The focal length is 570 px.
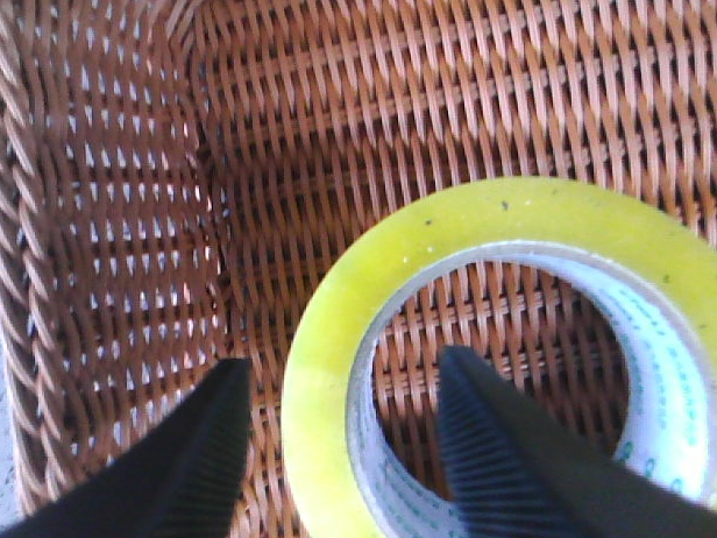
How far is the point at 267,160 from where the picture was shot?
0.200 m

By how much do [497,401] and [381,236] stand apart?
59 mm

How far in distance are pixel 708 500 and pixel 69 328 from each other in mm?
161

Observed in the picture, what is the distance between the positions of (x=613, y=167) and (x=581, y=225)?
2.33 inches

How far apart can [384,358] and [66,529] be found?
137 millimetres

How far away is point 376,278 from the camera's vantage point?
0.463ft

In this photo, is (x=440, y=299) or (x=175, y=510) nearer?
(x=175, y=510)

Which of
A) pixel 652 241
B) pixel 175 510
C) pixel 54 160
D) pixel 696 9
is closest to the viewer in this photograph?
pixel 175 510

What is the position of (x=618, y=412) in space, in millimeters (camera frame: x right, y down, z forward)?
(83, 46, 186)

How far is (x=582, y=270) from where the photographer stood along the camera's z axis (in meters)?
0.148

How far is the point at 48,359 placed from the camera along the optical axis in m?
0.147

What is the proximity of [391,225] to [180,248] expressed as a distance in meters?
0.084

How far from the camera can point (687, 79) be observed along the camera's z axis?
0.178 metres

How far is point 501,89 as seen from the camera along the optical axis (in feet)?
0.614

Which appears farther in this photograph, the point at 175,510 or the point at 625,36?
the point at 625,36

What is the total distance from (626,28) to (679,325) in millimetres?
102

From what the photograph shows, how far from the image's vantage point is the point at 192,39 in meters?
0.203

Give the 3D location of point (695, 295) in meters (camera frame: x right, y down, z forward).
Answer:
(0.077, 0.006, 0.133)

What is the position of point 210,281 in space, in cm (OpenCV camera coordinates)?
(-5.2, 0.4, 19.9)

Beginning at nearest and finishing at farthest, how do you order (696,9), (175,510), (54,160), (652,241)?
1. (175,510)
2. (652,241)
3. (54,160)
4. (696,9)

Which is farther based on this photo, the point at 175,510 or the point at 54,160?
the point at 54,160

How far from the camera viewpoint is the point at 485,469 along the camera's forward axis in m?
0.091

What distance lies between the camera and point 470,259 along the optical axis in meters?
0.142
